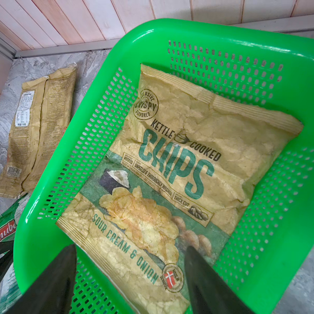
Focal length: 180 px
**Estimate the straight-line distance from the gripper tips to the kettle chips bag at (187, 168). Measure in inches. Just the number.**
6.2

